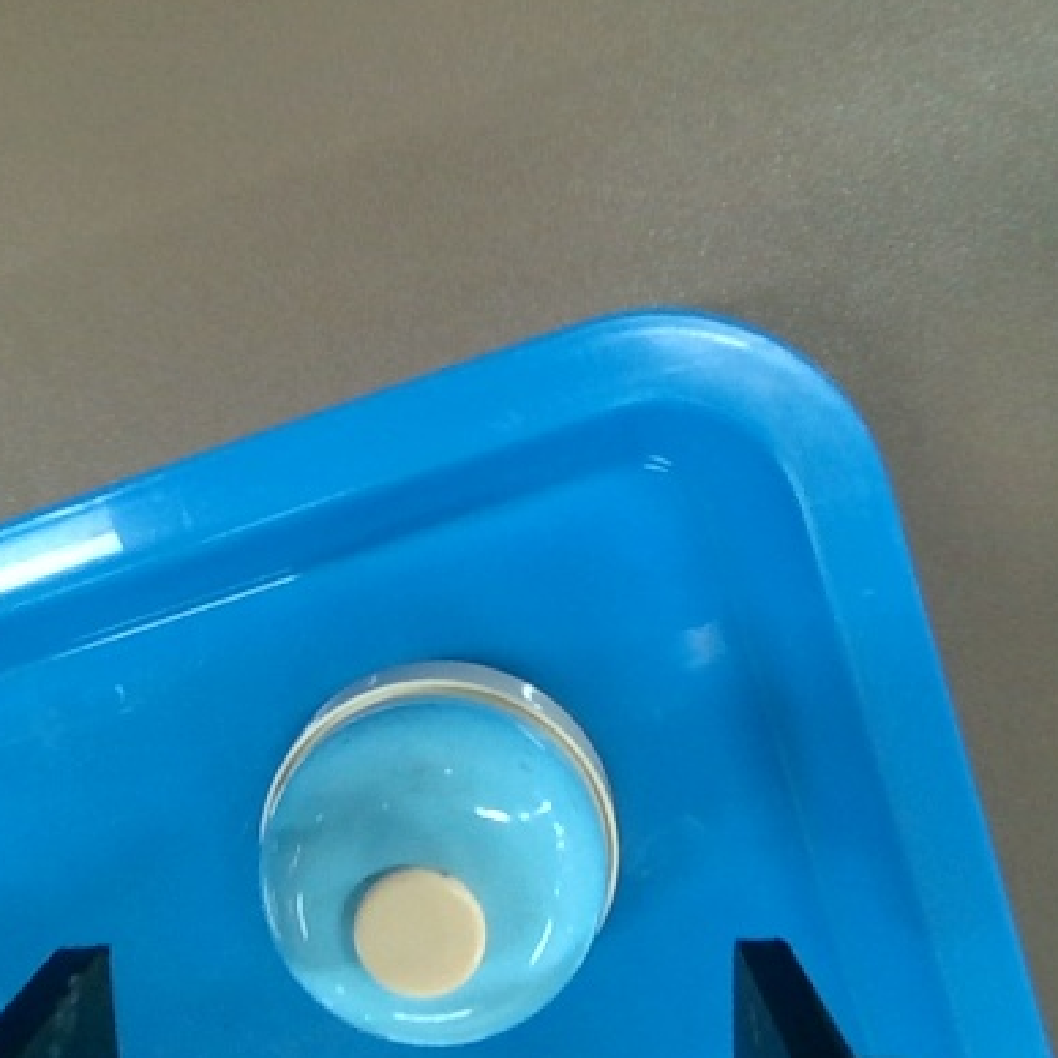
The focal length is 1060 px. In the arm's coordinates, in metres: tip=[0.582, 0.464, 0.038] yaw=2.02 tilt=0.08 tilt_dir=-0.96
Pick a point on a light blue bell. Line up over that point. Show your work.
Light blue bell: pixel (440, 854)
Where the gripper would land: (421, 961)
Error right in the image ≈ 0.003 m
Error up in the image ≈ 0.017 m
Image right, in the arm's axes = (cos(yaw), sin(yaw)) = (cos(2.02), sin(2.02)) = (-0.434, 0.901)
Image up, in the arm's axes = (-sin(yaw), cos(yaw)) = (-0.901, -0.434)
Move = error right × image right + error up × image up = 0.003 × (-0.434, 0.901) + 0.017 × (-0.901, -0.434) = (-0.017, -0.005) m
New position = tip + move = (0.582, 0.464) + (-0.017, -0.005) = (0.565, 0.459) m
Length of the move = √((-0.017)² + (-0.005)²) = 0.018 m
Already lined up (within 0.02 m)? 0.018 < 0.02, so yes
